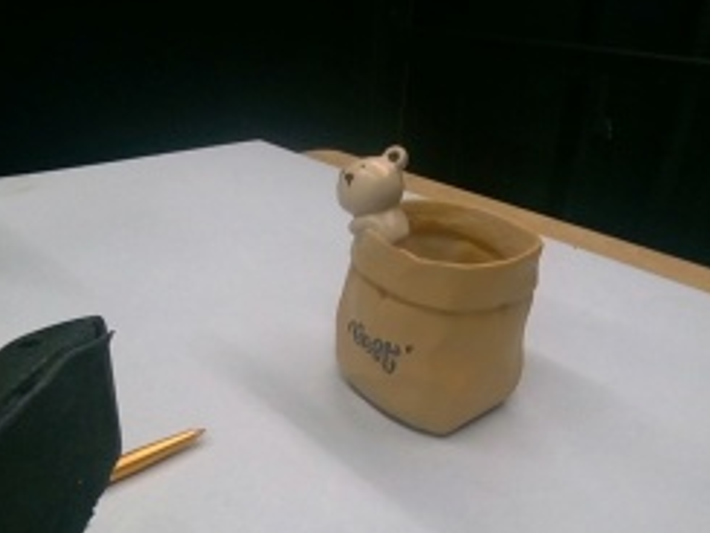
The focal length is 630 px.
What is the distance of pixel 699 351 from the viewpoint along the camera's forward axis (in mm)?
326

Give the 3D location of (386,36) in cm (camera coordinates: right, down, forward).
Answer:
(7.2, -51.2, 142.1)

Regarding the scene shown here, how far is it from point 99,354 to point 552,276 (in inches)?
14.42

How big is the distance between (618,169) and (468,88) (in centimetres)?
53.3

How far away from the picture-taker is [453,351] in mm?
240

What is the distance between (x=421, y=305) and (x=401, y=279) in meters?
0.012

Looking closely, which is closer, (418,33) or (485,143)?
(418,33)

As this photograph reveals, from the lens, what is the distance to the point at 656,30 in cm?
175.8

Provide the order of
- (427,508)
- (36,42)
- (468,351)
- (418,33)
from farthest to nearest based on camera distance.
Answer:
1. (418,33)
2. (36,42)
3. (468,351)
4. (427,508)

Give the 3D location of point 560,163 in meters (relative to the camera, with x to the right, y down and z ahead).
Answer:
(0.519, -0.258, 1.590)

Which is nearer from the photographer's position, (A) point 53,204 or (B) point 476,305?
(B) point 476,305

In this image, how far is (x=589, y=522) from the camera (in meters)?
0.214

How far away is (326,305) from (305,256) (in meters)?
0.076

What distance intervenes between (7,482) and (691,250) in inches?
90.74

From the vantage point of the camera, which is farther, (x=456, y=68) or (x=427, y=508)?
(x=456, y=68)

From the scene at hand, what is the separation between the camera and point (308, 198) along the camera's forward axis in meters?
0.543

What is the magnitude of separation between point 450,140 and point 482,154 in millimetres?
95

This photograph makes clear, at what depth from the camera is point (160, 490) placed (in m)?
0.221

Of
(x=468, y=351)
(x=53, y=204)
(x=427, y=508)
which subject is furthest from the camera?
(x=53, y=204)

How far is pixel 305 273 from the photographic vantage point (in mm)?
401

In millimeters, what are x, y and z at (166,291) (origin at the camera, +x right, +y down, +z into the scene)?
(-110, 15, 370)

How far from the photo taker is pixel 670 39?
1.870 m

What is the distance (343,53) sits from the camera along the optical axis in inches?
52.93
